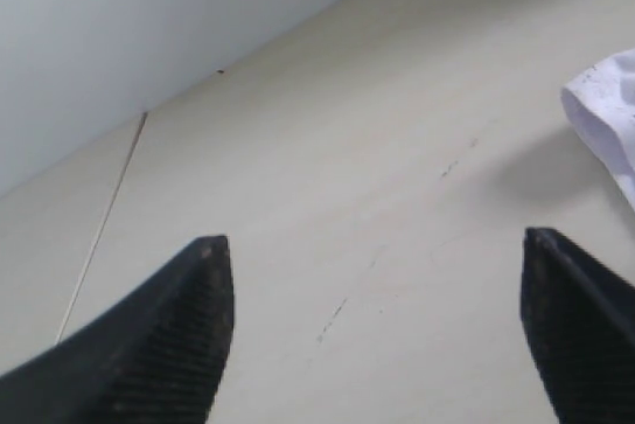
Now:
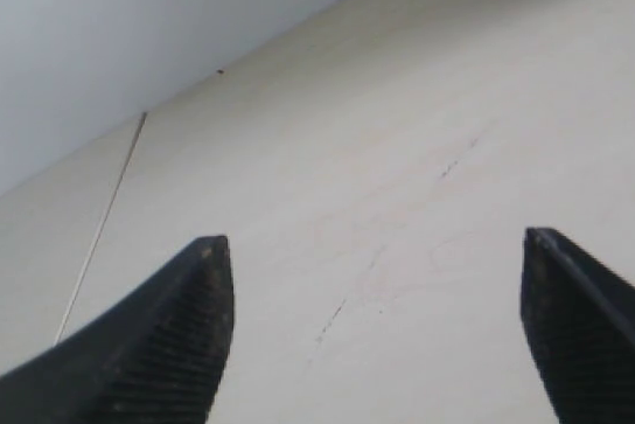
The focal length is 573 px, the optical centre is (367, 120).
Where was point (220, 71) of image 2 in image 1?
[220, 72]
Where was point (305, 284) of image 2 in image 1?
[305, 284]
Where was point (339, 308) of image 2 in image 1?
[339, 308]
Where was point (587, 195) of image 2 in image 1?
[588, 195]
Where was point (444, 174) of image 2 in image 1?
[444, 174]
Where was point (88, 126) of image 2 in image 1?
[88, 127]
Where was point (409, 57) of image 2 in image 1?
[409, 58]
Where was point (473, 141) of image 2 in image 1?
[473, 141]
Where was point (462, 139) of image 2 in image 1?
[463, 139]
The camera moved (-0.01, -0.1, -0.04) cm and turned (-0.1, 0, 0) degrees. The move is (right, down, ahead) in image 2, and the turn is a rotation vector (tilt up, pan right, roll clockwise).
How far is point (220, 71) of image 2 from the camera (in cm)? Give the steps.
Same point in image 1: (220, 72)
Lens distortion: small
Without the rotation = (220, 72) rotated by (0.1, 0, 0) degrees = (220, 71)
Shift in x = 220 - 220 = 0 px, too small to triangulate
Depth ≈ 71.0 cm
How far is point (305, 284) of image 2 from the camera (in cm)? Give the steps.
Same point in image 1: (305, 284)
Lens distortion: small
Without the rotation = (305, 284) rotated by (0.1, 0, 0) degrees = (305, 283)
Shift in y = 283 - 284 = -1 px, too small to triangulate
Depth ≈ 37.0 cm
